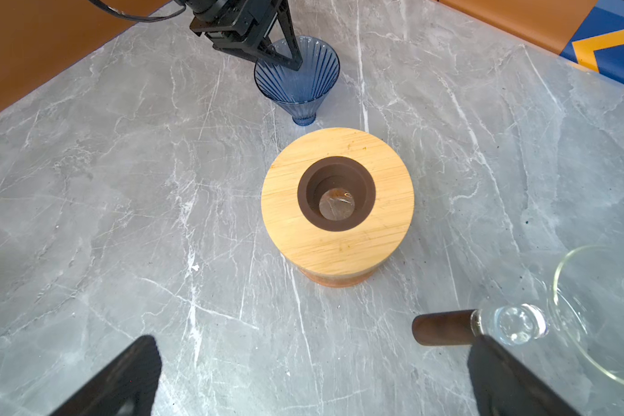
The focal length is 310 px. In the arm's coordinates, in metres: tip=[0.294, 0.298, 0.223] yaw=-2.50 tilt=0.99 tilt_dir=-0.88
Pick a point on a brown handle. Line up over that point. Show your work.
Brown handle: at (439, 329)
Spot straight below the gripper: (334, 360)
Error right in the picture ≈ 0.080 m
Error up in the picture ≈ 0.017 m
Picture right, in the arm's axes = (cos(yaw), sin(yaw)) = (cos(-2.50), sin(-2.50)) = (-0.801, -0.598)
Picture up, in the arm's axes = (-sin(yaw), cos(yaw)) = (0.598, -0.801)
Move = error right × picture right + error up × picture up = 0.080 × (-0.801, -0.598) + 0.017 × (0.598, -0.801) = (-0.054, -0.061) m
Goal = tip + move = (0.294, 0.298) + (-0.054, -0.061) = (0.240, 0.237) m
Length of the move = √((-0.054)² + (-0.061)²) = 0.081 m
Already lined up (within 0.02 m)? 0.081 ≥ 0.02, so no
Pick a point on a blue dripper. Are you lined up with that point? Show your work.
Blue dripper: at (294, 89)
Spot straight below the gripper: (334, 360)
Error right in the picture ≈ -0.039 m
Error up in the picture ≈ 0.274 m
Picture right, in the arm's axes = (cos(yaw), sin(yaw)) = (cos(-2.50), sin(-2.50)) = (-0.801, -0.598)
Picture up, in the arm's axes = (-sin(yaw), cos(yaw)) = (0.598, -0.801)
Move = error right × picture right + error up × picture up = -0.039 × (-0.801, -0.598) + 0.274 × (0.598, -0.801) = (0.195, -0.196) m
Goal = tip + move = (0.294, 0.298) + (0.195, -0.196) = (0.489, 0.102) m
Length of the move = √(0.195² + (-0.196)²) = 0.276 m
Lined up (within 0.02 m)? 0.276 ≥ 0.02, so no
